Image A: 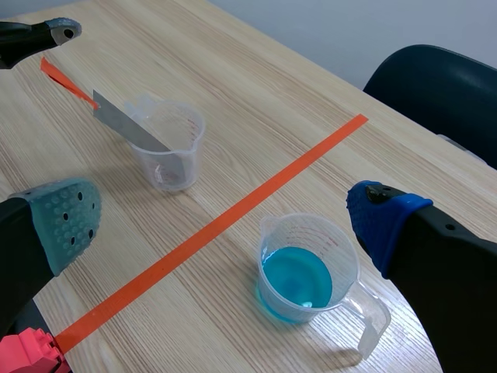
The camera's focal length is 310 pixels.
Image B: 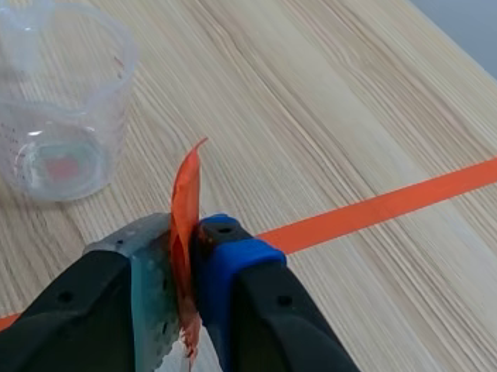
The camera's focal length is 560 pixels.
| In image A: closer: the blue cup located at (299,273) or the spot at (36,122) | The blue cup located at (299,273) |
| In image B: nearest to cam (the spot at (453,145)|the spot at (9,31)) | The spot at (9,31) |
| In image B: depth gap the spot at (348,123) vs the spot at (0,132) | 0.15 m |
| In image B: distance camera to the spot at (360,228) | 0.36 m |
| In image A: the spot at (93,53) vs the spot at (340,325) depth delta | 0.26 m |
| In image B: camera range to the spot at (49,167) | 0.30 m |
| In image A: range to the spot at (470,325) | 0.07 m |
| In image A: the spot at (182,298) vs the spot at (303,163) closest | The spot at (182,298) |
